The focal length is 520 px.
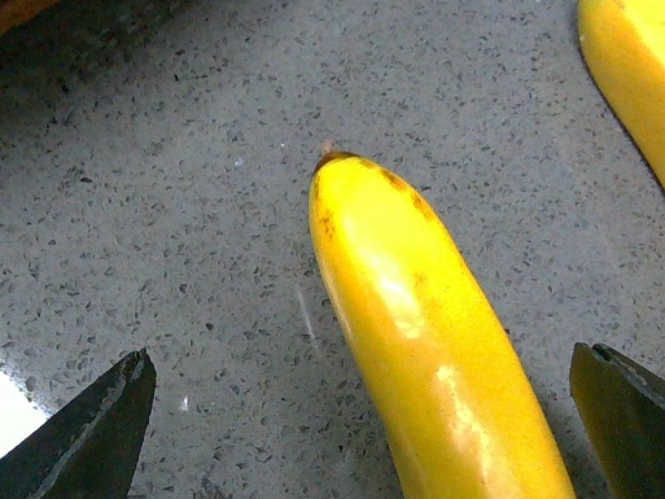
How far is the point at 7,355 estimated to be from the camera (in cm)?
13.0

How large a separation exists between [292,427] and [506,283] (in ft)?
0.276

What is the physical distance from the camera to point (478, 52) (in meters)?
0.205

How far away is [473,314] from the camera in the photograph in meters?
0.128

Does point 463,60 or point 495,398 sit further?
point 463,60

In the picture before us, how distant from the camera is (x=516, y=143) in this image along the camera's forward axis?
0.636 ft

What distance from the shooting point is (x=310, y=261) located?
0.522 ft

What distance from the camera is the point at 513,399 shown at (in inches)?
4.79

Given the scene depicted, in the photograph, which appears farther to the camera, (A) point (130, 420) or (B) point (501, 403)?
(B) point (501, 403)

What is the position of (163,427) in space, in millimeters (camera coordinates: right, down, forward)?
(-45, 47, 134)

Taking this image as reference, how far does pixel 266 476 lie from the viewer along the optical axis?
13.7 centimetres

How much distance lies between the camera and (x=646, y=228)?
0.194 metres

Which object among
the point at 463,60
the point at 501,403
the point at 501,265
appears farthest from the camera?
the point at 463,60

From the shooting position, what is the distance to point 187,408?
0.451ft

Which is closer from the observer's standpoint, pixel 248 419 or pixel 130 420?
pixel 130 420

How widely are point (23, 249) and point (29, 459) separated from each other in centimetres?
9.0

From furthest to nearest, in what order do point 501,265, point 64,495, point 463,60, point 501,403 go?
point 463,60 > point 501,265 > point 501,403 > point 64,495

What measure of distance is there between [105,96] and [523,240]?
0.481ft

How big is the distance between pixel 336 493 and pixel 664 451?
3.36 inches

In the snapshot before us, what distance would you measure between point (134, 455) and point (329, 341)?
7.3 cm

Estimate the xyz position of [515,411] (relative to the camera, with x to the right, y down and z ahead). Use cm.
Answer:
(4.2, 3.7, 12.0)

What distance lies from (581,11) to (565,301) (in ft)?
0.388

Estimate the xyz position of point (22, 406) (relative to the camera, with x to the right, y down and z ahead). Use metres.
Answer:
(-0.079, 0.040, 0.127)
